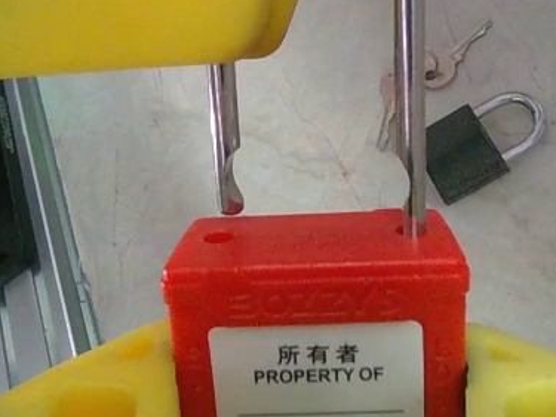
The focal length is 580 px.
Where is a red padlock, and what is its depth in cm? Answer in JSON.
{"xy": [319, 325], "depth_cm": 7.2}
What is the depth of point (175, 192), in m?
0.30
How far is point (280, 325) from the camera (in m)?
0.07
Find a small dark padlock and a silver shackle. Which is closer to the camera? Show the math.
Small dark padlock: at (463, 158), depth ≈ 22.8 cm
Silver shackle: at (408, 2), depth ≈ 7.5 cm
Depths: 7.5 < 22.8
Closer: silver shackle
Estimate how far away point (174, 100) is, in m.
0.32
